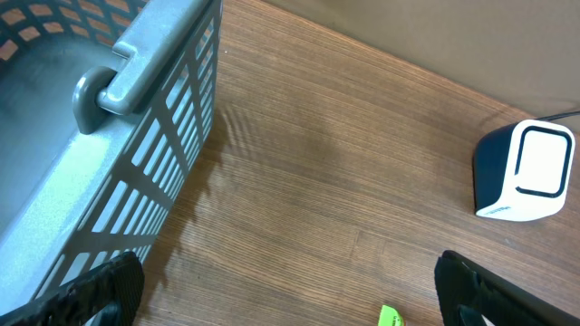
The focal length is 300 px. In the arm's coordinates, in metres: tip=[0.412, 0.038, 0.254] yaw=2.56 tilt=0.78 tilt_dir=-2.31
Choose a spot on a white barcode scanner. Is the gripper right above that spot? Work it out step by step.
White barcode scanner: pixel (524, 152)
Spot straight below the gripper: (254, 261)
Error right in the picture ≈ 0.319 m
Error up in the picture ≈ 0.130 m
Picture right, in the arm's axes = (cos(yaw), sin(yaw)) = (cos(2.56), sin(2.56)) = (-0.836, 0.549)
Picture up, in the arm's axes = (-sin(yaw), cos(yaw)) = (-0.549, -0.836)
Move = error right · picture right + error up · picture up = 0.319 · (-0.836, 0.549) + 0.130 · (-0.549, -0.836) = (-0.338, 0.066) m
Target = tip + move = (0.412, 0.038) + (-0.338, 0.066) = (0.074, 0.104) m
Length of the move = √((-0.338)² + 0.066²) = 0.344 m
Lined up (within 0.02 m)? 0.344 ≥ 0.02, so no
